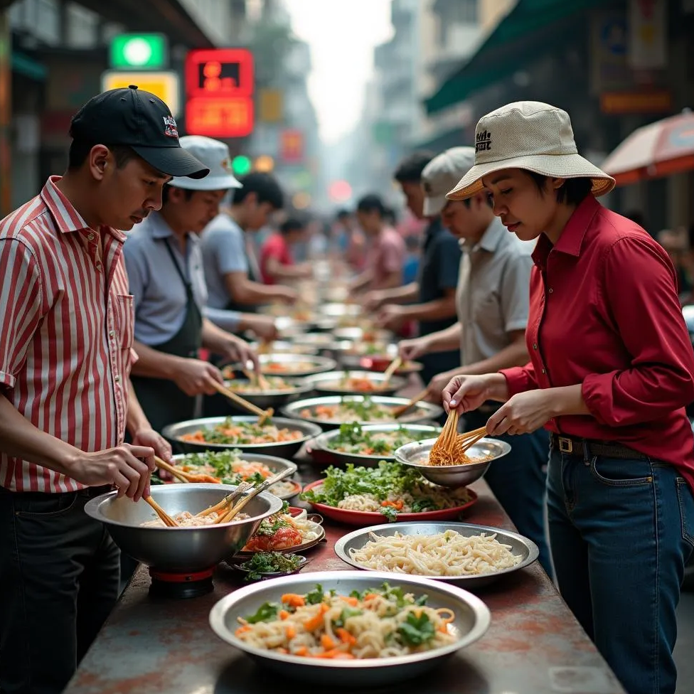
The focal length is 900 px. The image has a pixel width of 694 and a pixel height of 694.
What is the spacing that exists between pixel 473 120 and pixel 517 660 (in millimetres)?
20550

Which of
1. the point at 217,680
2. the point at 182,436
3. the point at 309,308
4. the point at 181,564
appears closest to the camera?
the point at 217,680

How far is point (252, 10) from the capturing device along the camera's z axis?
50.2 meters

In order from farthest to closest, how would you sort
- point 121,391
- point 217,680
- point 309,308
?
1. point 309,308
2. point 121,391
3. point 217,680

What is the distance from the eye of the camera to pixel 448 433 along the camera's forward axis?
336 centimetres

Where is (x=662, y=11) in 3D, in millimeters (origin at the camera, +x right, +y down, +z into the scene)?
(3899, -4153, 11130)

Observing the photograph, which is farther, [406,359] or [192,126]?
[192,126]

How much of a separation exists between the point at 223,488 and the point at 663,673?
4.83 feet

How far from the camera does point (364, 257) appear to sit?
1775 centimetres

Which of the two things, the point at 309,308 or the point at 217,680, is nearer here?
the point at 217,680

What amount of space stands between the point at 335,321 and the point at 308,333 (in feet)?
3.78

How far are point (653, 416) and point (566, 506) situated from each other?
49 centimetres

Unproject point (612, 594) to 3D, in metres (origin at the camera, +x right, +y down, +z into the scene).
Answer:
(0.82, 0.76, 2.75)

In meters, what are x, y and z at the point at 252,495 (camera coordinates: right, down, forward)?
(-0.29, 0.45, 2.72)

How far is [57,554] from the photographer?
2.82 m

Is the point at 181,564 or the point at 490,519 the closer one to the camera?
the point at 181,564

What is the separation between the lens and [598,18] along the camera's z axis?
1214 centimetres

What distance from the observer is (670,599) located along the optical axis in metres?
2.73

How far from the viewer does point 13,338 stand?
2613 mm

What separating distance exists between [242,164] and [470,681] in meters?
18.7

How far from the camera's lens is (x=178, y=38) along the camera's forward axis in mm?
17904

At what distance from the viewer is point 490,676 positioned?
2.06 metres

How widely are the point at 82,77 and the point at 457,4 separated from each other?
22105mm
